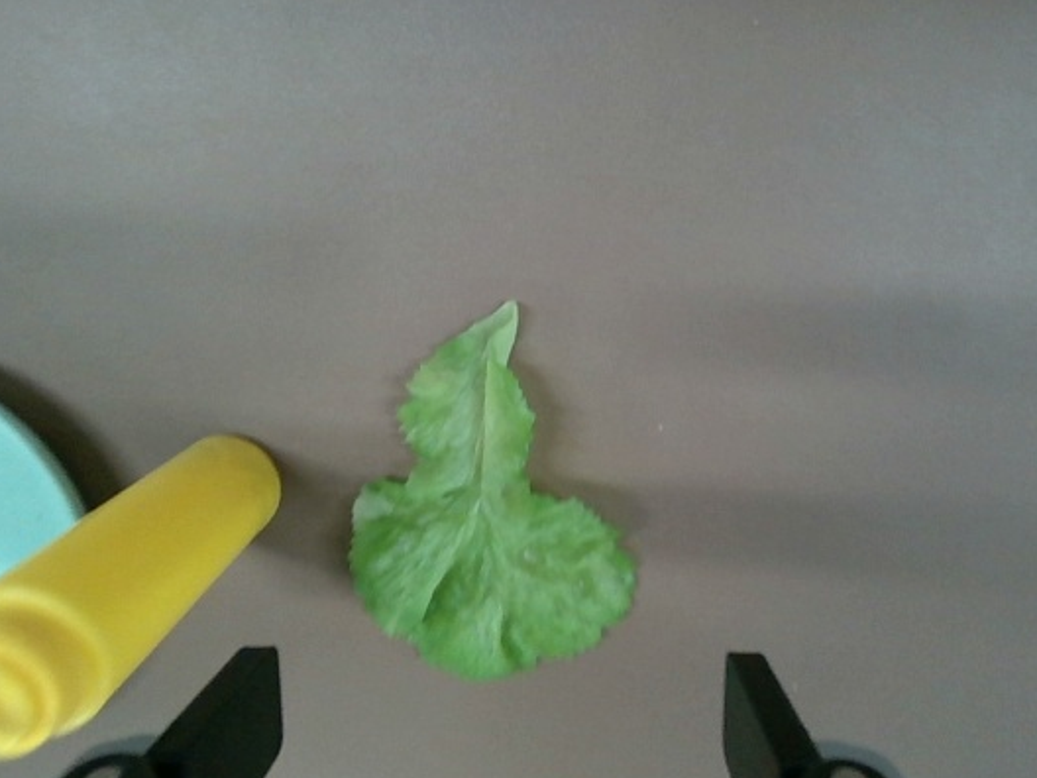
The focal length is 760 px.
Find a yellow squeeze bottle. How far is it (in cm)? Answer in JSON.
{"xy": [28, 659], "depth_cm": 19.6}
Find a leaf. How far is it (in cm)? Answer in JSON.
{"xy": [495, 574], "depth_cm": 33.3}
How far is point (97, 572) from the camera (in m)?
0.223
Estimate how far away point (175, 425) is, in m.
0.334
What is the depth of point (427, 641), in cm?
35.1
